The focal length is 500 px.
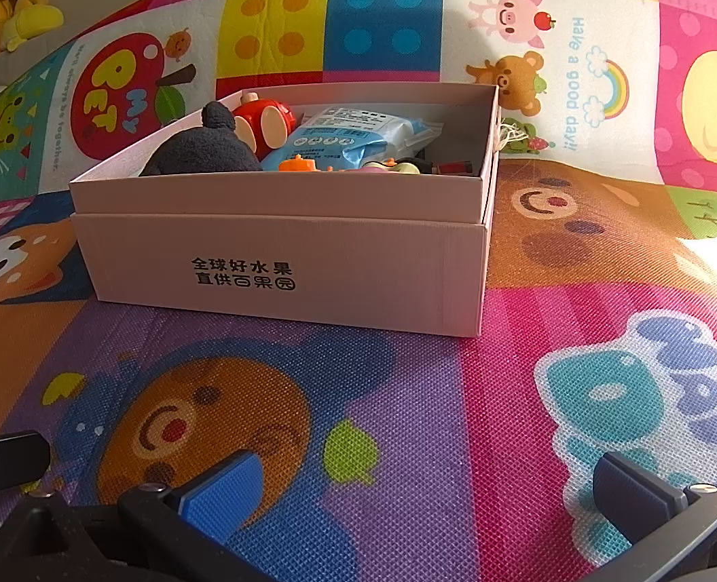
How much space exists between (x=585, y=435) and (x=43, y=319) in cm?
27.1

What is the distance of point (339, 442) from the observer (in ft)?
0.529

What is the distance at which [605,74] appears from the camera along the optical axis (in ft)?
1.232

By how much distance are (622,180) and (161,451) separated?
392mm

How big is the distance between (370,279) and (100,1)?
1.413m

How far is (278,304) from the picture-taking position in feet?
0.700

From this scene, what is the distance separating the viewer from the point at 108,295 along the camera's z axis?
243 millimetres

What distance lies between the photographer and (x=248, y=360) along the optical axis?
0.656 ft

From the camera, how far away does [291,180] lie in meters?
0.182

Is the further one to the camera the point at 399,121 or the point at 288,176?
the point at 399,121

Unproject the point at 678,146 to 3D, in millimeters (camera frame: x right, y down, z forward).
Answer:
(284, -139, 381)

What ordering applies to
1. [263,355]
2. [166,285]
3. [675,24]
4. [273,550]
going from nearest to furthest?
1. [273,550]
2. [263,355]
3. [166,285]
4. [675,24]

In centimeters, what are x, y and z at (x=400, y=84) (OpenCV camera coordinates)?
(2.6, -14.5, 33.2)

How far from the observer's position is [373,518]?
0.446 feet

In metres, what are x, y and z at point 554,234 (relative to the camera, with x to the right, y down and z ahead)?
(0.108, -0.033, 0.266)

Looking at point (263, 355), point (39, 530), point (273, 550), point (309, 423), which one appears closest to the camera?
point (39, 530)

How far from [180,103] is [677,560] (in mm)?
473

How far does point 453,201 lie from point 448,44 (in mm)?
282

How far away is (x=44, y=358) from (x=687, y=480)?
0.900ft

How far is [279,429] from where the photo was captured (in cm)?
16.8

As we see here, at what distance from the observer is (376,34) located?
39.3 cm

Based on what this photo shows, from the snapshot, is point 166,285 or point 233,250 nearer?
point 233,250
